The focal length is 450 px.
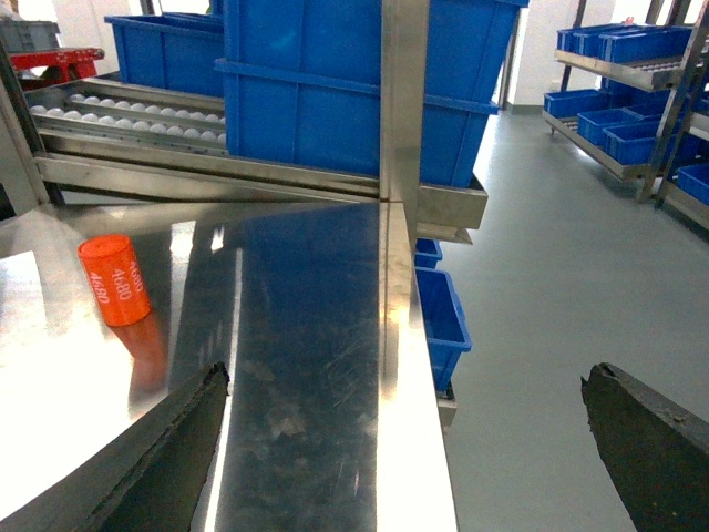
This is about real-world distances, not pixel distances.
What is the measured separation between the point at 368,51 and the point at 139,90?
72.8cm

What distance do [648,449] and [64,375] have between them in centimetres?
43.9

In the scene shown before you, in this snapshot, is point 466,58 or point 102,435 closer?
point 102,435

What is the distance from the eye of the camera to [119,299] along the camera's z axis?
43.1 cm

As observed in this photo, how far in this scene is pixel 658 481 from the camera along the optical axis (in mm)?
78

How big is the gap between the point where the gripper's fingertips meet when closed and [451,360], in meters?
1.050

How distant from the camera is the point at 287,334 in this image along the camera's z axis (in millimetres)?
441

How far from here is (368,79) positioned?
0.726 m

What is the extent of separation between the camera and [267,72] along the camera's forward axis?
2.368 feet

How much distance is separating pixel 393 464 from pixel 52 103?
114.9cm

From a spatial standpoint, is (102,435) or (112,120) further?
(112,120)

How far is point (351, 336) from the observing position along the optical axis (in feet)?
1.436

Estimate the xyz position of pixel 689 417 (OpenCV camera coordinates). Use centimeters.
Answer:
(5.8, 2.5, 7.8)

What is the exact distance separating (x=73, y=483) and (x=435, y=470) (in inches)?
10.97

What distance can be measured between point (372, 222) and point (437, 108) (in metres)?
0.236

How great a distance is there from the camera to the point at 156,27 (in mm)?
1092

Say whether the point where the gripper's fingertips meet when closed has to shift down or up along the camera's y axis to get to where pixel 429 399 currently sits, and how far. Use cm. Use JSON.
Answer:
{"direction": "down", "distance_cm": 7.9}

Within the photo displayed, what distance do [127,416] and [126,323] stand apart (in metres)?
0.128

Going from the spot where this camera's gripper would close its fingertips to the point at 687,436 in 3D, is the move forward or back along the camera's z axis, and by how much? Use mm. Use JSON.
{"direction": "back", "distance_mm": 29}

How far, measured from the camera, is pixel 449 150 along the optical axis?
782 millimetres

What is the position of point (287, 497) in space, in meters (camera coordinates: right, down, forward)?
(-0.049, 0.145, 0.291)

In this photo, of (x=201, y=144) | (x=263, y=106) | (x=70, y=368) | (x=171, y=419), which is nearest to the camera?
(x=171, y=419)

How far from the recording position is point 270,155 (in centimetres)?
80.8

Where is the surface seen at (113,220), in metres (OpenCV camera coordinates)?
(-0.383, -0.086, 0.683)

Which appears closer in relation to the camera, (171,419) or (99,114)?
(171,419)

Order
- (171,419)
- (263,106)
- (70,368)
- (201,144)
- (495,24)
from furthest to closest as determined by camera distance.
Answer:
(201,144)
(263,106)
(495,24)
(70,368)
(171,419)

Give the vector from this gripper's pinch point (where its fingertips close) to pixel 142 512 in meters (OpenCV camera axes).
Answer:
(-0.045, 0.016, -0.029)
